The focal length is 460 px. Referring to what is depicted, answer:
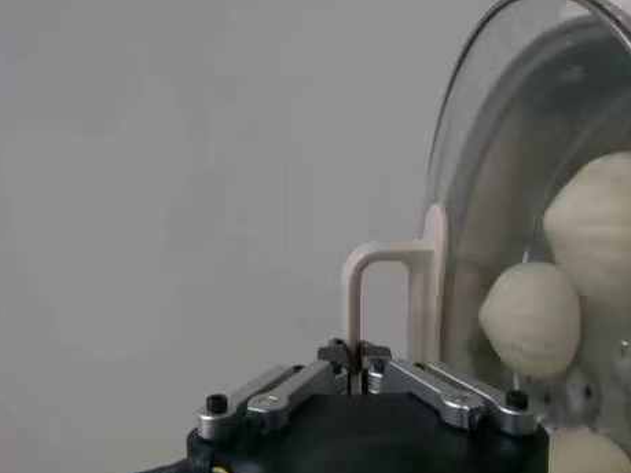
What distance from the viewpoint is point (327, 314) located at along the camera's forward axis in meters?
0.538

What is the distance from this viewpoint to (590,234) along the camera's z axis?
8.38 inches

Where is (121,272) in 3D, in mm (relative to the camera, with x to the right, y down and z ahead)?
(-222, 42, 521)

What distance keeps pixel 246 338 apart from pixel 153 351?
10.9 cm

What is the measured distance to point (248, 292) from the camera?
52.9 centimetres

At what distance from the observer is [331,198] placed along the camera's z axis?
53.1 cm

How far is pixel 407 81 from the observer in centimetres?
51.3

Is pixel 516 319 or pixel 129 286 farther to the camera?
pixel 129 286

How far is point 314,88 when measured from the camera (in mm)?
510

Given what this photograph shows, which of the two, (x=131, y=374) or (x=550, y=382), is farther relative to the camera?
(x=131, y=374)

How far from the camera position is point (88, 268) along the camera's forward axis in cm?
52.0

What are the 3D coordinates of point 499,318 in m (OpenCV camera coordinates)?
(0.123, 0.054, 0.297)

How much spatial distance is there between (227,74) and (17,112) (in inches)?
9.30

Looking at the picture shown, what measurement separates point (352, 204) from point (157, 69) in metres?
0.262

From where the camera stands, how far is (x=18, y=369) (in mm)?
531

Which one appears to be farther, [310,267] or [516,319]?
[310,267]

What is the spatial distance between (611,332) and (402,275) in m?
0.301
